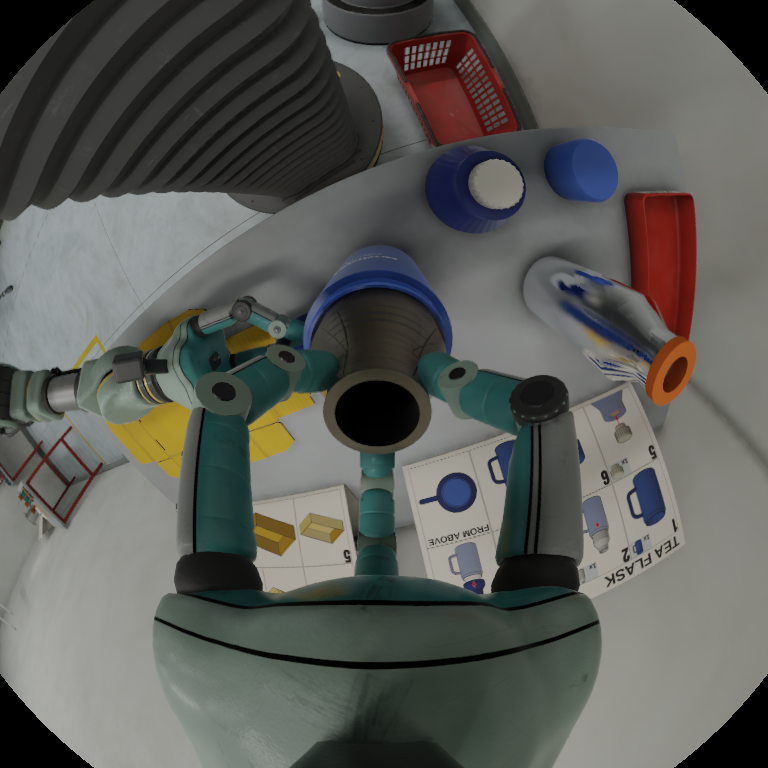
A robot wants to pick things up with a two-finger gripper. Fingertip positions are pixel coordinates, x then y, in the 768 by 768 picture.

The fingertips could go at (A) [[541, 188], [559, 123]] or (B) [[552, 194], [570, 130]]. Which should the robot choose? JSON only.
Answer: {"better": "B", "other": "slips"}

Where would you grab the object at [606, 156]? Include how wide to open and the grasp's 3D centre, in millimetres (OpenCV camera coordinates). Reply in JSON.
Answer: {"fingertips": [[566, 133], [586, 209]], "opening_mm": 90, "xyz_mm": [207, -227, 201]}

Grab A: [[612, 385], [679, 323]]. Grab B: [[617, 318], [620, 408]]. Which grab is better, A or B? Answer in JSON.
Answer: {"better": "A", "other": "slips"}

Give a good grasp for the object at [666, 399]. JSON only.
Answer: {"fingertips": [[619, 389], [666, 307]]}

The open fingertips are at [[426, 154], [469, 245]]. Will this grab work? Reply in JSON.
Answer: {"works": false, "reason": "slips"}

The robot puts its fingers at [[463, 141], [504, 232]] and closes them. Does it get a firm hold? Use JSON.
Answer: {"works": true}

